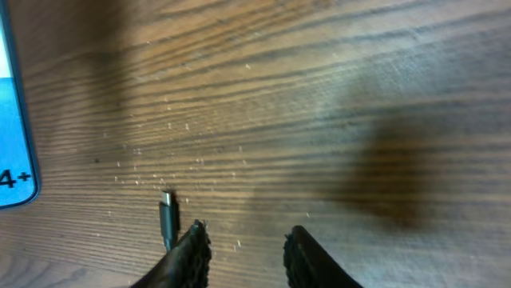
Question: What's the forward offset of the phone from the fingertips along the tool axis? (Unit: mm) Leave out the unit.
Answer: 26

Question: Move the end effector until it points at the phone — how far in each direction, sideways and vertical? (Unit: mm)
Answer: left: 105 and up: 6

